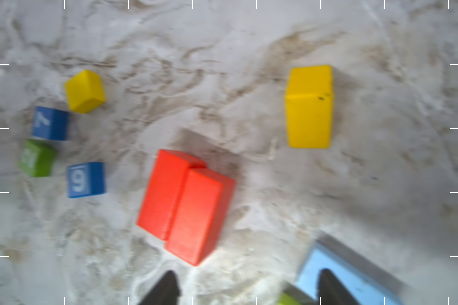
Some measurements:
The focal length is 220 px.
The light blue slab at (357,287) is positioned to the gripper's right.
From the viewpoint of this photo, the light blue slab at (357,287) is 14 centimetres away.
